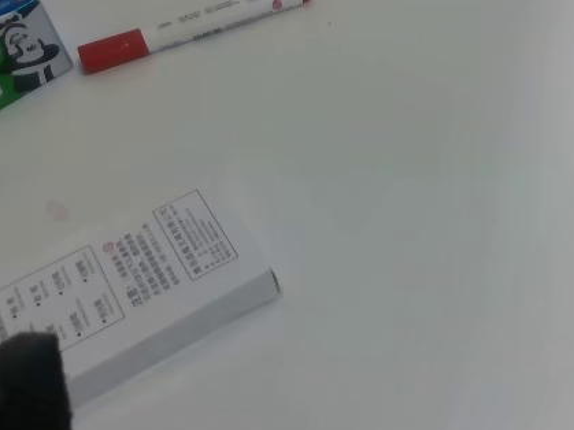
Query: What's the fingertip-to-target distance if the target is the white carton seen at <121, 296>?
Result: 302 mm away.
